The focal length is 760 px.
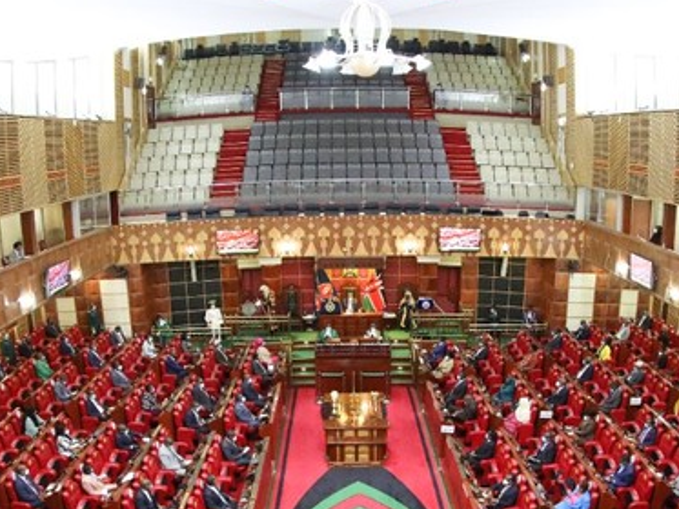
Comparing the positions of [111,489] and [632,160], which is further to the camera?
[632,160]

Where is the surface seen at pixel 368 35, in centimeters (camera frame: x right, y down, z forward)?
(30, -225, 794)

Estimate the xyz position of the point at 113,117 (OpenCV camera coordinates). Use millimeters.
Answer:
(-6179, -3743, 20956)

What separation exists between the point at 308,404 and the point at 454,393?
3266 millimetres

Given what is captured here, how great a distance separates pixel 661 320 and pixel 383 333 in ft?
22.3

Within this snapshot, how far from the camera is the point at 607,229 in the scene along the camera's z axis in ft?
62.7

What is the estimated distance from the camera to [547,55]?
23259 mm

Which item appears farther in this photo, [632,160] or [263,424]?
[632,160]

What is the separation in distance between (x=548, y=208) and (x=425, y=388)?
7384mm

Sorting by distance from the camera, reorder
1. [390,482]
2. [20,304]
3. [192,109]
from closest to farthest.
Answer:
1. [390,482]
2. [20,304]
3. [192,109]

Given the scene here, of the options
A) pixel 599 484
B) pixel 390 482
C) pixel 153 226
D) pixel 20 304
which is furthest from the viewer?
pixel 153 226

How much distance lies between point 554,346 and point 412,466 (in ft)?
20.1

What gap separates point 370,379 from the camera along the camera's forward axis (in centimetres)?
1623

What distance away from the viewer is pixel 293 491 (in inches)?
475

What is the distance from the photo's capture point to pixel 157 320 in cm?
2135

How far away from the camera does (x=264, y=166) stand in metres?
23.1

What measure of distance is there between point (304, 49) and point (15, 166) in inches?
641

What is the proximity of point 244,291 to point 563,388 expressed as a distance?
1055cm

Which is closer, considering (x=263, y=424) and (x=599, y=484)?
(x=599, y=484)

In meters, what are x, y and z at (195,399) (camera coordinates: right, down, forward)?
(-2.69, 2.72, 14.15)

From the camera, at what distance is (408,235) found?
810 inches

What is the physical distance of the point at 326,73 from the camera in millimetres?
26762

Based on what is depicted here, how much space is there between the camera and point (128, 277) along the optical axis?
20267 millimetres
